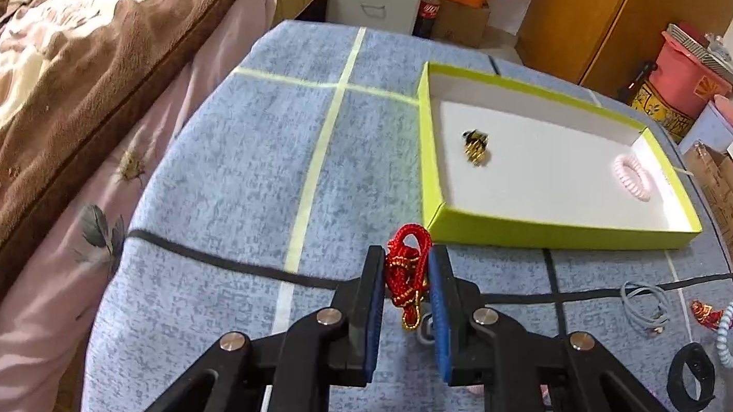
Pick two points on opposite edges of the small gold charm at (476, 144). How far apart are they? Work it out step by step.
Real size ≈ 2.7 cm
Edges: (474, 130), (479, 165)
Apparent size = sqrt((479 - 474)^2 + (165 - 130)^2) = 35 px
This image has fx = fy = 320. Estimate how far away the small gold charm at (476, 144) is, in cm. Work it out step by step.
Distance from the camera = focal length * real size / apparent size = 320 * 2.7 / 35 = 24.7 cm
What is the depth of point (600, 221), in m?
0.220
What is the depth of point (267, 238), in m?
0.157
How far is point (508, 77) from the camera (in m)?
0.332
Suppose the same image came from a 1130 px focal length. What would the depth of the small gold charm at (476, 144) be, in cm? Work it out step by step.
Distance from the camera = focal length * real size / apparent size = 1130 * 2.7 / 35 = 87.2 cm
